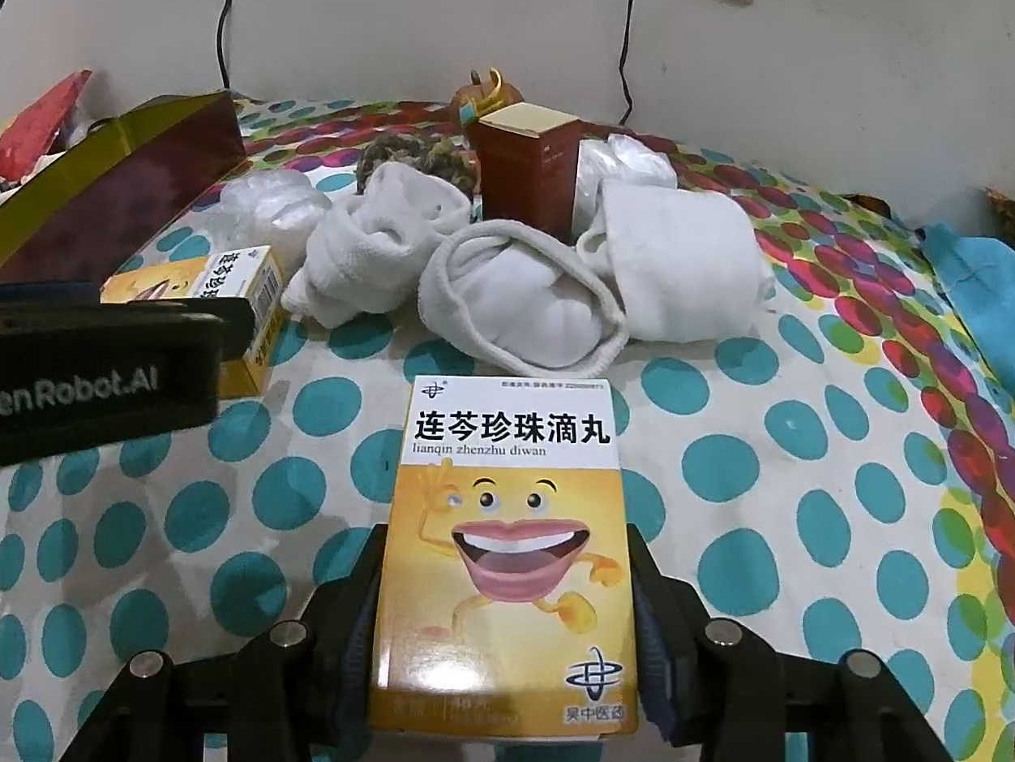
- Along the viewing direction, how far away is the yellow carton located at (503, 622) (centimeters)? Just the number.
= 8.8
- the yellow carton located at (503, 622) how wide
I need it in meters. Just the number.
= 0.049
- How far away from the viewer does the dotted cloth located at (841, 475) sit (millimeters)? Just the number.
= 140
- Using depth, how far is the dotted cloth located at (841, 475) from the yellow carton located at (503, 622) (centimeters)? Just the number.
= 12.5
